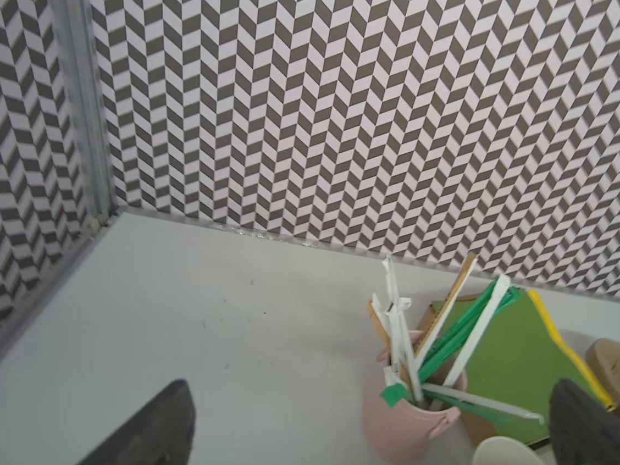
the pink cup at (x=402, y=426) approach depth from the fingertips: 18 centimetres
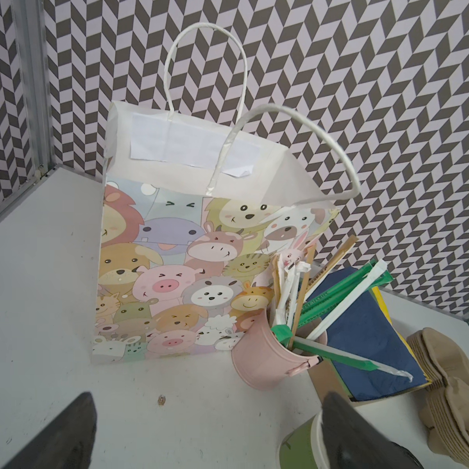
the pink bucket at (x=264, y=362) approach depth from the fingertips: 19 centimetres
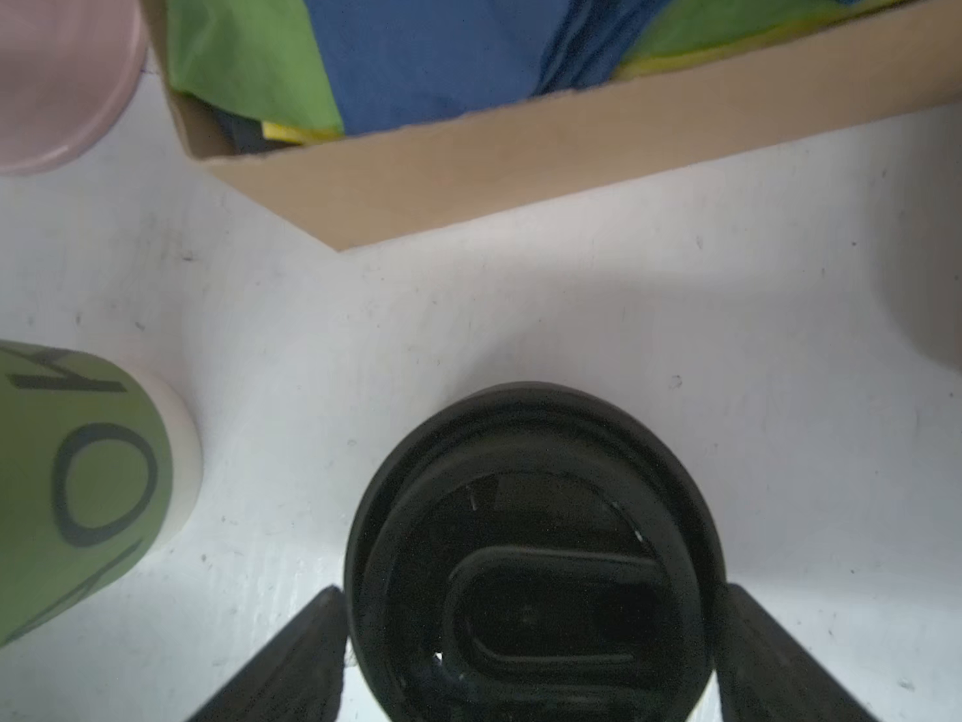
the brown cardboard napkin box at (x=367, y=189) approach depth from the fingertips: 5 centimetres
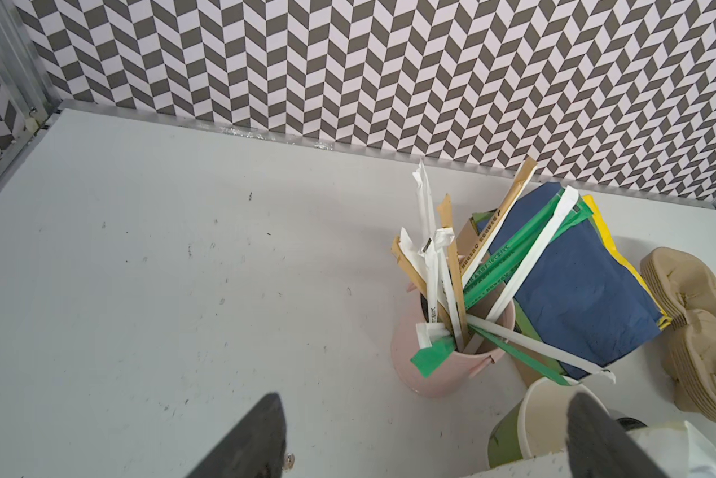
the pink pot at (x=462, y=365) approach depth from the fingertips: 17 centimetres
